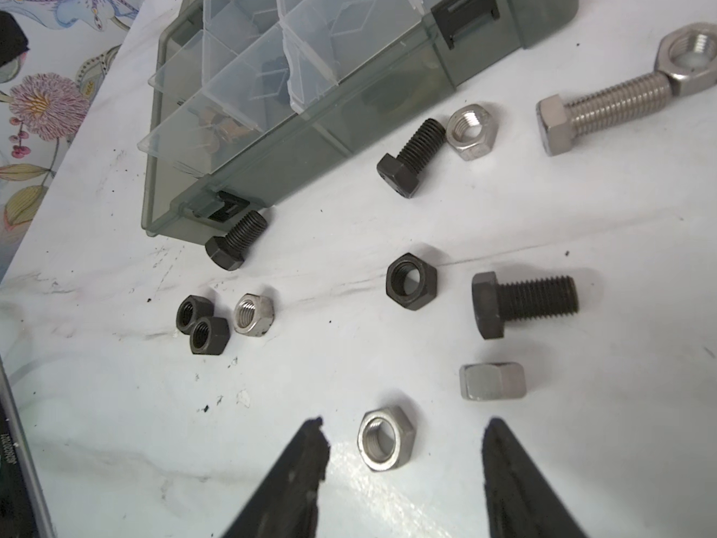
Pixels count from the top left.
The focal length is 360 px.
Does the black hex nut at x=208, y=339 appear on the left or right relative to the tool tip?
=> left
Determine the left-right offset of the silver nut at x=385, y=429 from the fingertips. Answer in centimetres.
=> 0.5 to the left
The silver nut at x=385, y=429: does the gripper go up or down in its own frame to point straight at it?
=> down
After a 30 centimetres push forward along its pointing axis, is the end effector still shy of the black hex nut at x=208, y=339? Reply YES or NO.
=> NO.
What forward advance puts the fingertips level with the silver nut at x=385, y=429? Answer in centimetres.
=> 5.5
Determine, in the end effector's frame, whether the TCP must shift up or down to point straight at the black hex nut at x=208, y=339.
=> down
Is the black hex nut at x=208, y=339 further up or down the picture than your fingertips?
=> Up.
